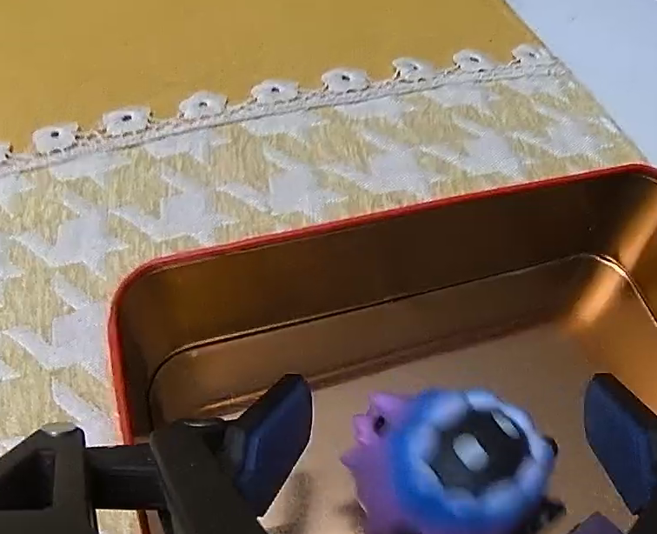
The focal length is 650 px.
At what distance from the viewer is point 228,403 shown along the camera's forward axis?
0.693 ft

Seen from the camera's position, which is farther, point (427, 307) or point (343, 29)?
point (343, 29)

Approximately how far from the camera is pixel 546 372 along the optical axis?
0.730 ft

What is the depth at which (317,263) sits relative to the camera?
0.626 ft

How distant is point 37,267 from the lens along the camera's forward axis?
9.53 inches

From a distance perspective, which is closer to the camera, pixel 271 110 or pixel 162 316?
pixel 162 316

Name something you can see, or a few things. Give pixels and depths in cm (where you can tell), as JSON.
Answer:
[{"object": "purple-blue toy", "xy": [455, 479]}, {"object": "tin", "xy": [368, 278], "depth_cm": 20.7}]

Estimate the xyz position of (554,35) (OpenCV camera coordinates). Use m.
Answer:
(0.128, -0.135, 0.345)

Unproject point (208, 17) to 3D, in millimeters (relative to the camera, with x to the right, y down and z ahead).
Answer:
(-69, -133, 333)

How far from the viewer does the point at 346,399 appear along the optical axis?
21.5 centimetres

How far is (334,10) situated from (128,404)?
262mm

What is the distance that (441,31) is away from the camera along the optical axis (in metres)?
0.334

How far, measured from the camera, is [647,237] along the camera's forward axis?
213 millimetres

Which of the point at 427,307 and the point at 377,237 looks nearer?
the point at 377,237

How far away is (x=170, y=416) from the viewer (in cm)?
20.2

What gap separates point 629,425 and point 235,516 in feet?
0.243

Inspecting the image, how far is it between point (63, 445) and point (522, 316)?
0.589ft

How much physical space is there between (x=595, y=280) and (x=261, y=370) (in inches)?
5.14
